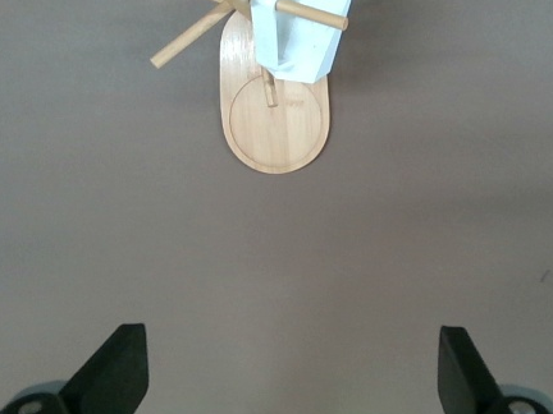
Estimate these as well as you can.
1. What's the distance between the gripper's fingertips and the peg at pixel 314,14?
Approx. 25 centimetres.
